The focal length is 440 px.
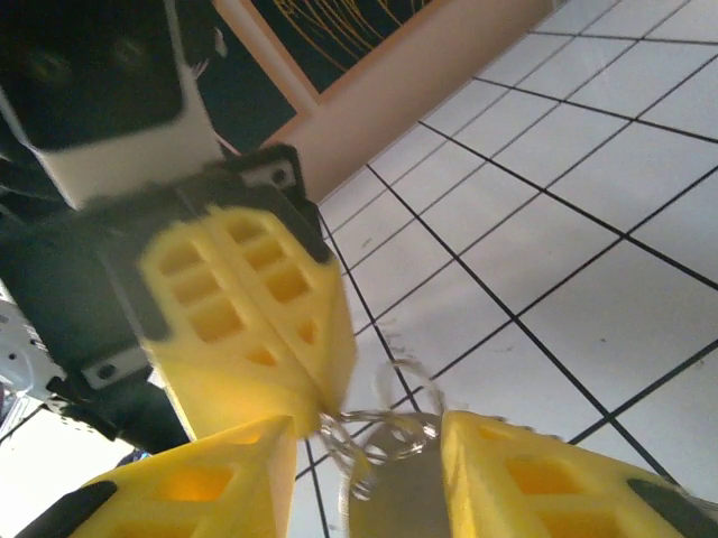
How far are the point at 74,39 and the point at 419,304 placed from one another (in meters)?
0.340

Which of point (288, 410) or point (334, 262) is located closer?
point (288, 410)

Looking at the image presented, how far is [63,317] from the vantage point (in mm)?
130

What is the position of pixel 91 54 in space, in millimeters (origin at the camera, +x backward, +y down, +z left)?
(-106, -53, 64)

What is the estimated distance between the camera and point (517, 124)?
0.501 meters

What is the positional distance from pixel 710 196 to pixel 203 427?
0.357 meters

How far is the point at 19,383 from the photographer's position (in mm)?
369

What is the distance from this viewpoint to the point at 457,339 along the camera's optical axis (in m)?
0.356

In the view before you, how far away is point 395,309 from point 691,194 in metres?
0.248

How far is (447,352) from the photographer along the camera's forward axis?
35.4cm

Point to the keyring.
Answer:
(387, 430)

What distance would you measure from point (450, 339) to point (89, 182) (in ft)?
0.949

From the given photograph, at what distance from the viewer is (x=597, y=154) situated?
39.7 centimetres

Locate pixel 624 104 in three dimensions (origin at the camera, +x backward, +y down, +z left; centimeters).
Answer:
(-41.6, -16.0, -25.2)

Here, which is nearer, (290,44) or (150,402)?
(150,402)

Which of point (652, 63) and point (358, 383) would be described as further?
point (652, 63)

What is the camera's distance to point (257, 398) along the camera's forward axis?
0.310ft

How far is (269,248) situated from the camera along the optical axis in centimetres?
11.9
